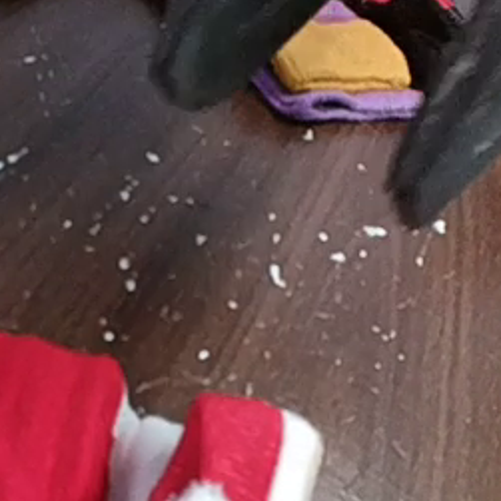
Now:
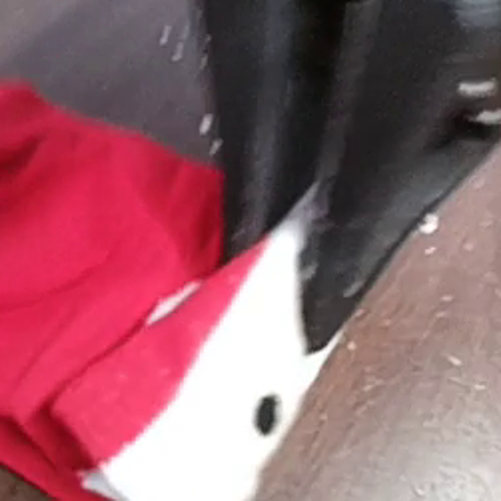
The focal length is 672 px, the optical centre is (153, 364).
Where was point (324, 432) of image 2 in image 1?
out of view
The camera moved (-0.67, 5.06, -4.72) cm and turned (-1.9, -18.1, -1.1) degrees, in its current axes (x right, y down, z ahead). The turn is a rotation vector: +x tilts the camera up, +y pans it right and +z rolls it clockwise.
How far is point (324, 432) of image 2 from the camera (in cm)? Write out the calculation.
Match in image 1: out of view, so can't triangulate
Estimated depth ~ 14.4 cm
